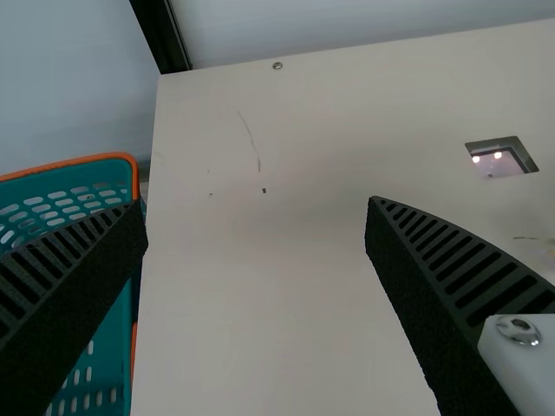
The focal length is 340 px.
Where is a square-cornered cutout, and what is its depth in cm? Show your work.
Location: (498, 158)
Edges: (472, 161), (528, 153)
Span in pixels = sqrt((528 - 472)^2 + (161 - 153)^2) = 57 px
Physical span ≈ 6.2 cm
Distance from the camera = focal length * physical span / span in pixels = 340 * 6.2 / 57 = 37.0 cm
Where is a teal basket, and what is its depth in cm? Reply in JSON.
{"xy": [43, 201], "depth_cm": 49.5}
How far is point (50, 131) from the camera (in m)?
0.582
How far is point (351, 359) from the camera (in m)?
0.276
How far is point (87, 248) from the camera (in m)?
0.094
